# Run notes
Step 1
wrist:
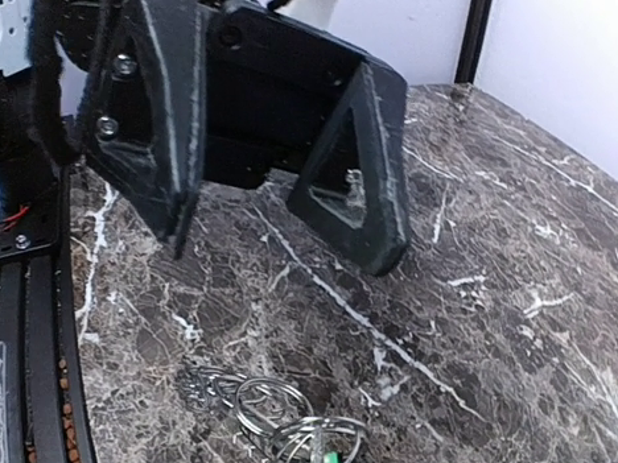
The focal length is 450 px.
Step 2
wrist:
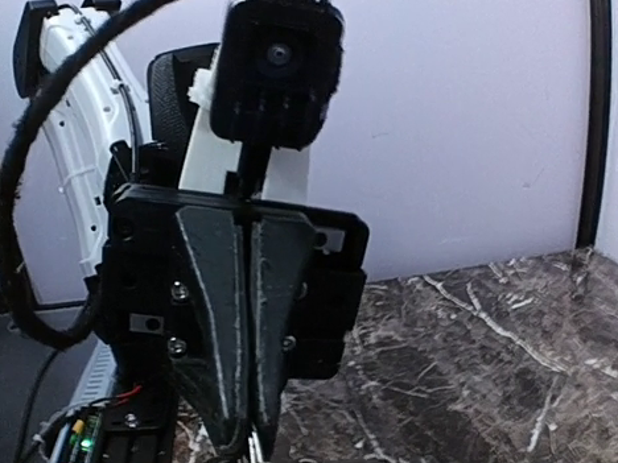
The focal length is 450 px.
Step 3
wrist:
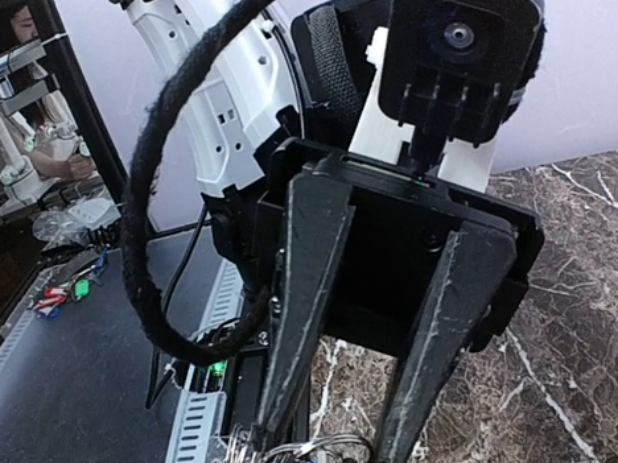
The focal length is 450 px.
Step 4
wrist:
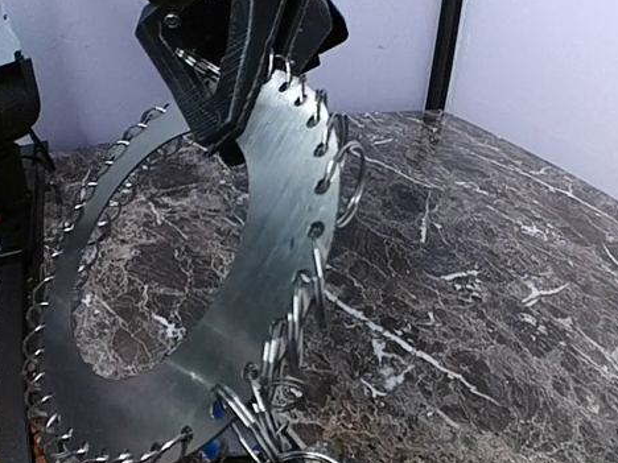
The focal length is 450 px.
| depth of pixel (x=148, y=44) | 157 mm. |
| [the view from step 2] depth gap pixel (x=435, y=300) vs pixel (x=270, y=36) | 481 mm. |
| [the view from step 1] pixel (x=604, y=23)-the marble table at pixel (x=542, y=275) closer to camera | The marble table at pixel (x=542, y=275). |
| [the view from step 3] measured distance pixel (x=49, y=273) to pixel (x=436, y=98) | 795 mm. |
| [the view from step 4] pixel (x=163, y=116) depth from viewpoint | 170 mm. |
